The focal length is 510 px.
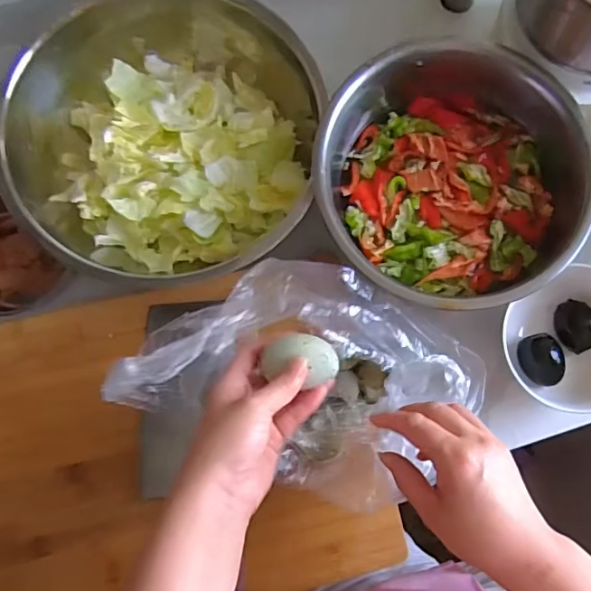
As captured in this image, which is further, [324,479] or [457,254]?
[457,254]

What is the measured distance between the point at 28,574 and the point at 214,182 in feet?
1.317

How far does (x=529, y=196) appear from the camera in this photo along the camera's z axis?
500 mm

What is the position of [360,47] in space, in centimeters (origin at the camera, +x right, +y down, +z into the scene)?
(8.9, -30.6, 66.7)

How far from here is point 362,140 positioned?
0.543m

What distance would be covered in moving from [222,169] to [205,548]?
364 mm

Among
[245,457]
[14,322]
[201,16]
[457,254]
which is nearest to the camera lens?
[245,457]

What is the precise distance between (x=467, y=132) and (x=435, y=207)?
0.308 feet

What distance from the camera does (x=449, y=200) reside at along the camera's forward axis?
0.513m

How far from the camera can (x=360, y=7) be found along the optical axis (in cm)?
65.4

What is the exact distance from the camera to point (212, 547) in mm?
321

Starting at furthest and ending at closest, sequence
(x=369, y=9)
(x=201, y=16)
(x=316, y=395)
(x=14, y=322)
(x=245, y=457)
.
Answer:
1. (x=201, y=16)
2. (x=369, y=9)
3. (x=14, y=322)
4. (x=316, y=395)
5. (x=245, y=457)

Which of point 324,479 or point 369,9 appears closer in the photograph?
point 324,479

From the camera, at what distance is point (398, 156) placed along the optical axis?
53.6cm

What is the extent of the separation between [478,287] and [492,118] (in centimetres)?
18.6

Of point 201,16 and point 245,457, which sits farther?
point 201,16

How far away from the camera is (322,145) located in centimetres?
48.7

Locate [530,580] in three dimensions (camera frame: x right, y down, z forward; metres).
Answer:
(0.148, 0.181, 0.280)

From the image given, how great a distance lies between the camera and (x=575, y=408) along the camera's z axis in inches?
16.88

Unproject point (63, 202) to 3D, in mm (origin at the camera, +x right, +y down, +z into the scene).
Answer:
(-223, -88, 584)

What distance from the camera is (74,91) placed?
23.99 inches

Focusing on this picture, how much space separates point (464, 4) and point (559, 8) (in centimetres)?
16.6

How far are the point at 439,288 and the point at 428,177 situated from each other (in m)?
0.119
